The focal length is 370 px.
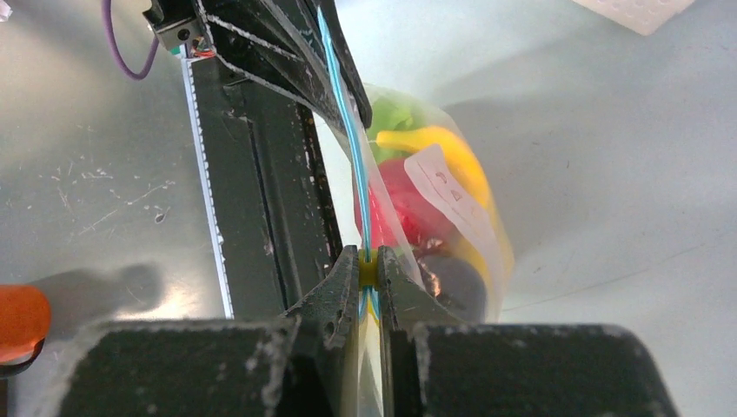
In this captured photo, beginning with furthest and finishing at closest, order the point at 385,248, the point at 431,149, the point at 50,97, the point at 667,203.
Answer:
1. the point at 50,97
2. the point at 667,203
3. the point at 431,149
4. the point at 385,248

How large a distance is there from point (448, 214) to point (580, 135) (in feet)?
0.770

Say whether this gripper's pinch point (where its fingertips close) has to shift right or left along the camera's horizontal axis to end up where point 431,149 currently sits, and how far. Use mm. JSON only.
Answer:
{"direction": "right", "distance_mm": 39}

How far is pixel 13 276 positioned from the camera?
44.6 centimetres

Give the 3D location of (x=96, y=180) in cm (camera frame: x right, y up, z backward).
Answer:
(-33.0, 3.6, -44.5)

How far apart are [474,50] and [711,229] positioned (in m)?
0.285

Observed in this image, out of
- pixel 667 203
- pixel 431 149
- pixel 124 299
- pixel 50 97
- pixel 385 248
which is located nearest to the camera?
pixel 385 248

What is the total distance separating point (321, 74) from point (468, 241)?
0.127 m

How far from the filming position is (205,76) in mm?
441

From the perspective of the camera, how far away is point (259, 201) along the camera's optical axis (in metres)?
0.411

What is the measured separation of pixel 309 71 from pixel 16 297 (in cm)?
46.6

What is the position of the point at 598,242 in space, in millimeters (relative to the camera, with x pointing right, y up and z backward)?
(218, -31, -357)

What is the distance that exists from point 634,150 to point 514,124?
0.116m

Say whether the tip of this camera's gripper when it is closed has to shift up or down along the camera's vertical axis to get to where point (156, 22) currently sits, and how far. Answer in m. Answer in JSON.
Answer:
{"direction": "up", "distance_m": 0.100}

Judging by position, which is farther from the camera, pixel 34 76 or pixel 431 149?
pixel 34 76

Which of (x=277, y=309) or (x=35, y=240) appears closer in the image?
(x=277, y=309)

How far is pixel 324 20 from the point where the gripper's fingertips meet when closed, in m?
0.091

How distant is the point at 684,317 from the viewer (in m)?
0.338

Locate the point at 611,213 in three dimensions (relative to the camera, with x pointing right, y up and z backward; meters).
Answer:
(0.232, -0.003, -0.359)

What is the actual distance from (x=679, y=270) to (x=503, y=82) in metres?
0.245

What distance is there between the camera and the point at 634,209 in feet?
1.168

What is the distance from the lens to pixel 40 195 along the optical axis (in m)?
0.454

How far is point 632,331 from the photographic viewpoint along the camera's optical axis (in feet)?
1.125

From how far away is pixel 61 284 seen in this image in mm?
435

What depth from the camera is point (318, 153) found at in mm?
414

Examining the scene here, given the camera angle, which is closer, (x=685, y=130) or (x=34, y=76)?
(x=685, y=130)

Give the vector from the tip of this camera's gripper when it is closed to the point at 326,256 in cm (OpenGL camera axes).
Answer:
(-4.7, -3.2, -24.5)
